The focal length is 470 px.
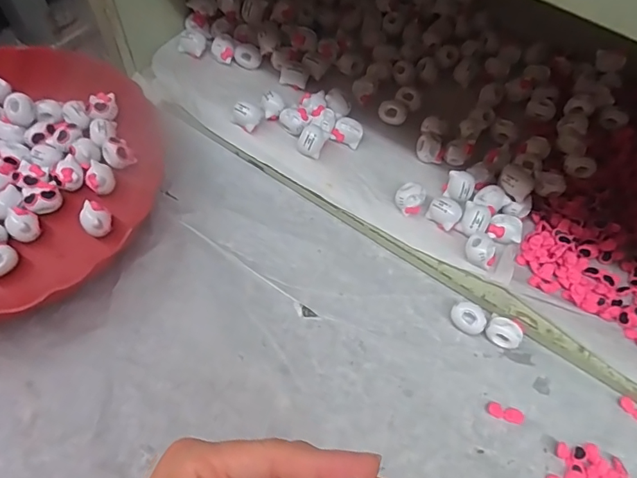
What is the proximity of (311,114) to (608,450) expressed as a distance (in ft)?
1.106

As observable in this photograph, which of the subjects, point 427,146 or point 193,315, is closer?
point 193,315

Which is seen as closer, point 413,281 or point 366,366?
point 366,366

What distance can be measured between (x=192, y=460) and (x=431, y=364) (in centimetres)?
19.8

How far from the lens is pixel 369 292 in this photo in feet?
1.205

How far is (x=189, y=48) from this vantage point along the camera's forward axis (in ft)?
1.476

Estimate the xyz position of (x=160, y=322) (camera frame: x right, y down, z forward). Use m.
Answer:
(-0.115, 0.061, 0.345)

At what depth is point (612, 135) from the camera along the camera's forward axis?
426 mm

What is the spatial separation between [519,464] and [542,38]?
396 millimetres

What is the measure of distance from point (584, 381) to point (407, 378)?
0.425 feet

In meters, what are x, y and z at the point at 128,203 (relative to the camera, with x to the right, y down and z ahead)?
(-0.160, -0.030, 0.400)

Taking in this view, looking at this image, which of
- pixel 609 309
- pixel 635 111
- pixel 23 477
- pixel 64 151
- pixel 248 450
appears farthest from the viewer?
pixel 635 111

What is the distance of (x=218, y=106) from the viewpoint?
425 millimetres

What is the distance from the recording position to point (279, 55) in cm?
45.1

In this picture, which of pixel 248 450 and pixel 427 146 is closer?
pixel 248 450

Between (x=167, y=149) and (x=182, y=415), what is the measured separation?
228mm

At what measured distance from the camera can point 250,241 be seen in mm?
387

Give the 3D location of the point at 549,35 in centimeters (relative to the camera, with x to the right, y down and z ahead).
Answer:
(23.0, -20.3, 47.2)

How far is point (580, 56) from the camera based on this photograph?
1.526 ft

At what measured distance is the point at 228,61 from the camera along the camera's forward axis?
452 millimetres

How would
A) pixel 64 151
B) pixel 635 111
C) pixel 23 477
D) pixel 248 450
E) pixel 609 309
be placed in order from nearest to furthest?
pixel 248 450 → pixel 23 477 → pixel 609 309 → pixel 64 151 → pixel 635 111

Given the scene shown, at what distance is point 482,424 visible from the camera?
32.4 cm

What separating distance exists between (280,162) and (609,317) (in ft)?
0.919
